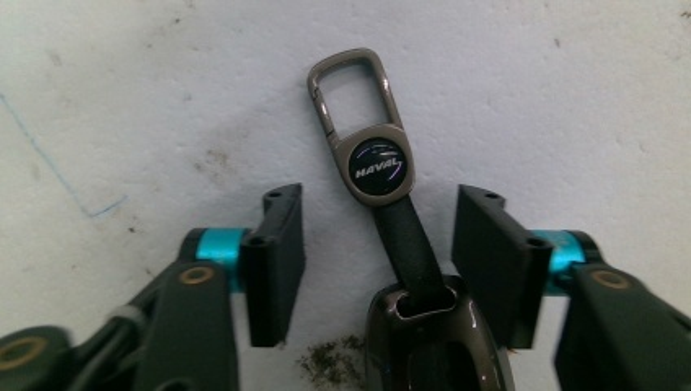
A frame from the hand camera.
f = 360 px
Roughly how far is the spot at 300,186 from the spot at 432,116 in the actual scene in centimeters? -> 4.4 cm
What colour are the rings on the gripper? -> Bright turquoise blue.
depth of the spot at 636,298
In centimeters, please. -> 5.9 cm
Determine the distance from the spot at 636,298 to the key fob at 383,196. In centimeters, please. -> 5.7 cm
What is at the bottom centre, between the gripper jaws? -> It looks like a key fob in a shiny dark case.
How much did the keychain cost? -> Can't tell from the photo.
